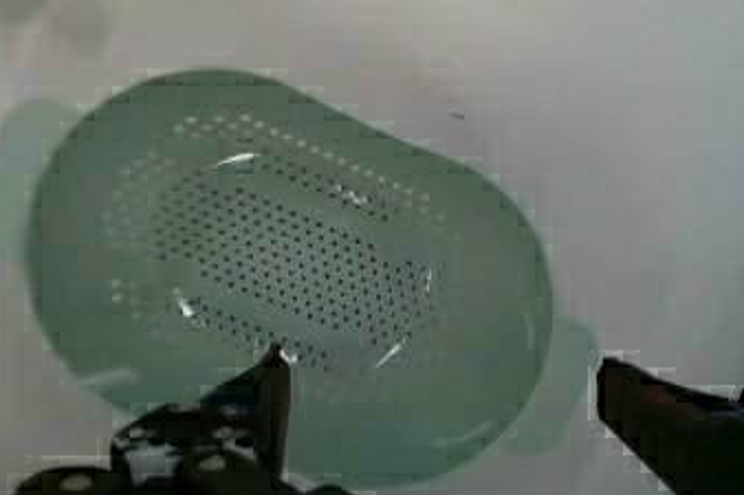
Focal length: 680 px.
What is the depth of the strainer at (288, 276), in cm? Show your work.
Actual size ≈ 20.0 cm
Opposite edges: (36, 187), (542, 367)
Size in pixels = √((542 - 36)² + (367 - 187)²) = 537 px
Depth = focal length · actual size / size in pixels = 680 · 20.0 / 537 = 25.3 cm
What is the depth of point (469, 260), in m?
0.252
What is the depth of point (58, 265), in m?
0.248
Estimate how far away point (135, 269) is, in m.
0.250
